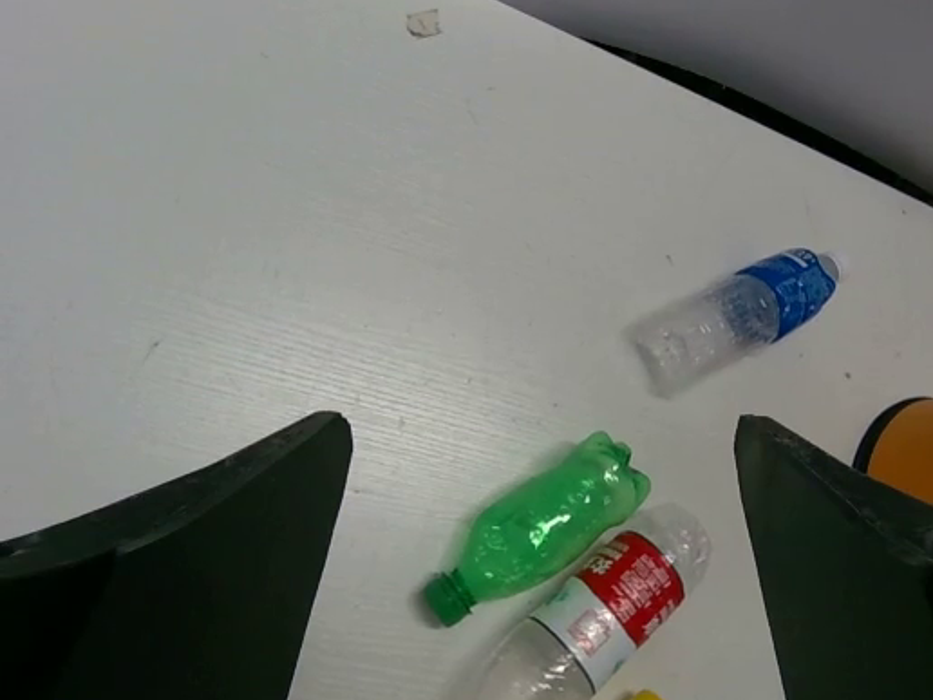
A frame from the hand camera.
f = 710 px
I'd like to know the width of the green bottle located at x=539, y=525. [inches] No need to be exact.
Close to 2 in.

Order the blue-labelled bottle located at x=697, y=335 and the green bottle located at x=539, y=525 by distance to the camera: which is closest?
The green bottle, I think.

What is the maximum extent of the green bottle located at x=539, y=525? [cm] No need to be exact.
I'd say 15 cm.

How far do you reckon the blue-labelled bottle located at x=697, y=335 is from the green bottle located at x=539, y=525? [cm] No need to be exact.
Just about 22 cm.

